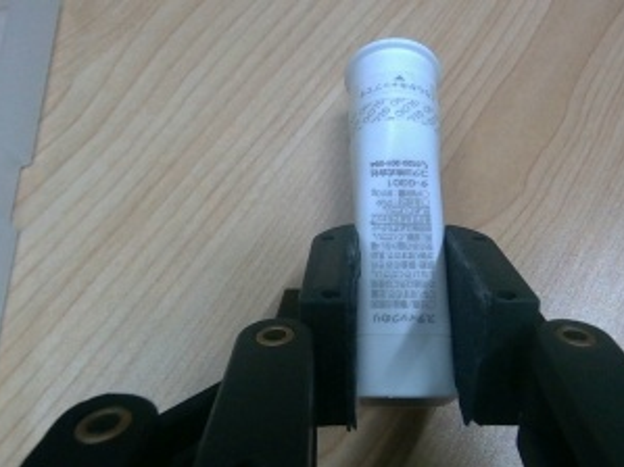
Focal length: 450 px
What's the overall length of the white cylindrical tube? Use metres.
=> 0.078 m
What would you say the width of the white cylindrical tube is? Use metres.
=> 0.018 m
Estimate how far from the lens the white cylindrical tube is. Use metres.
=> 0.088 m
